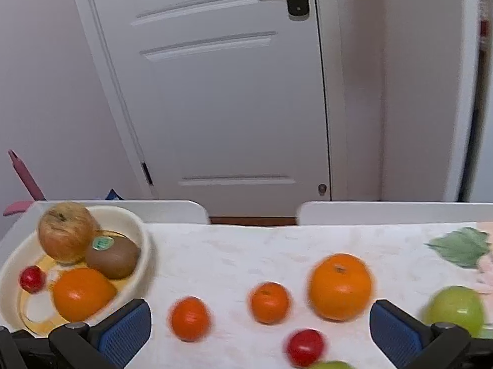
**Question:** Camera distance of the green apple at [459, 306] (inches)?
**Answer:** 9.6 in

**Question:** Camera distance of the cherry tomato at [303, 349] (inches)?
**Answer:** 10.7 in

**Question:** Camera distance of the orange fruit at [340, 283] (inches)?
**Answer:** 11.6 in

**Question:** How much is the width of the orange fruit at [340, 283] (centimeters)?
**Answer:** 5.4 cm

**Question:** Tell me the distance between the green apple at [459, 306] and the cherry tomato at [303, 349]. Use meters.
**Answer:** 0.124 m

